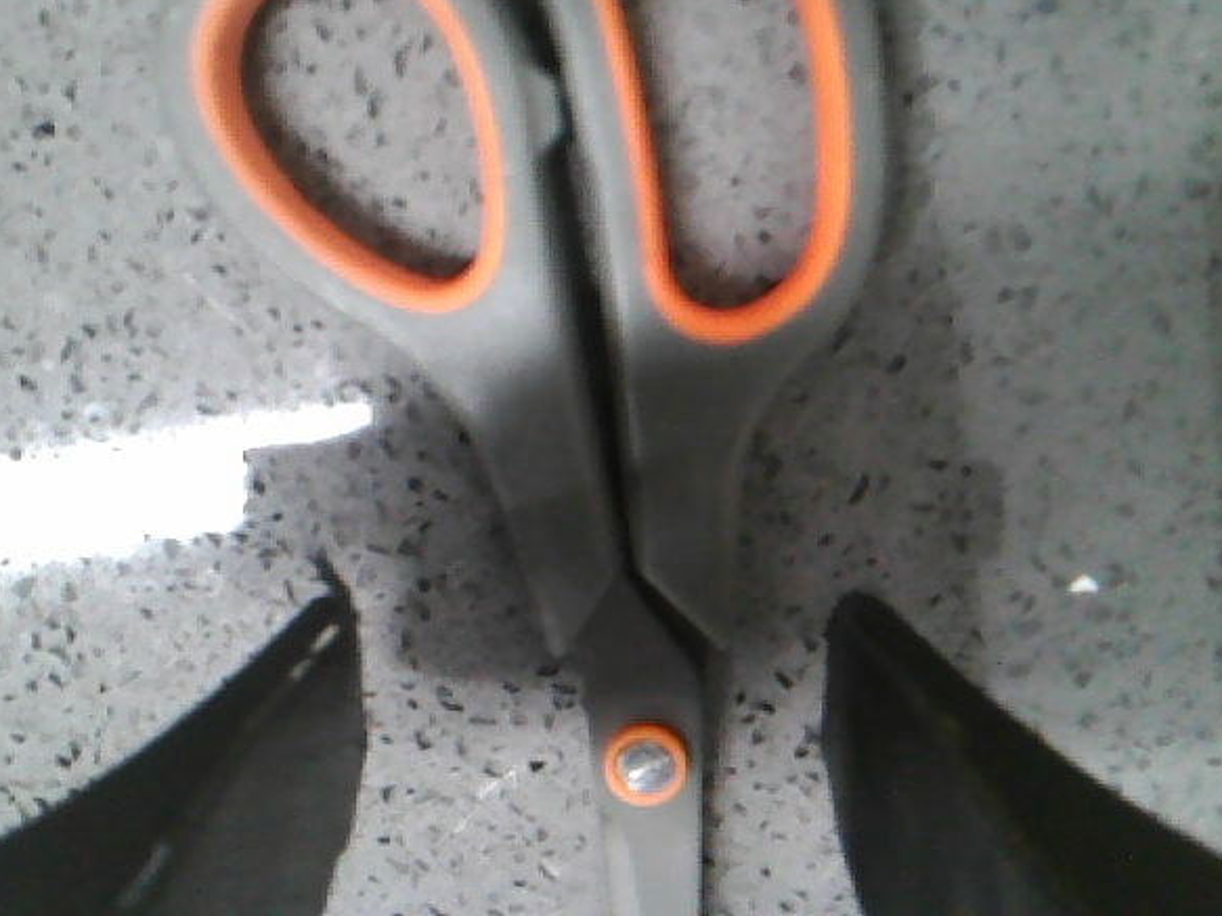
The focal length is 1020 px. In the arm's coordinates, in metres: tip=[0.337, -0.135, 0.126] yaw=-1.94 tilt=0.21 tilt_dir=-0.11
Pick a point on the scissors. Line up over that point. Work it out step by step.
Scissors: at (611, 401)
Going straight down, the gripper lands at: (612, 635)
Error right in the image ≈ 0.000 m
Error up in the image ≈ 0.030 m
Image right, in the arm's axes = (cos(yaw), sin(yaw)) = (cos(-1.94), sin(-1.94)) = (-0.361, -0.933)
Image up, in the arm's axes = (-sin(yaw), cos(yaw)) = (0.933, -0.361)
Move = error right × image right + error up × image up = 0.000 × (-0.361, -0.933) + 0.030 × (0.933, -0.361) = (0.028, -0.011) m
Goal = tip + move = (0.337, -0.135) + (0.028, -0.011) = (0.365, -0.146) m
Length of the move = √(0.028² + (-0.011)²) = 0.030 m
Lined up already (within 0.02 m)? 0.030 ≥ 0.02, so no
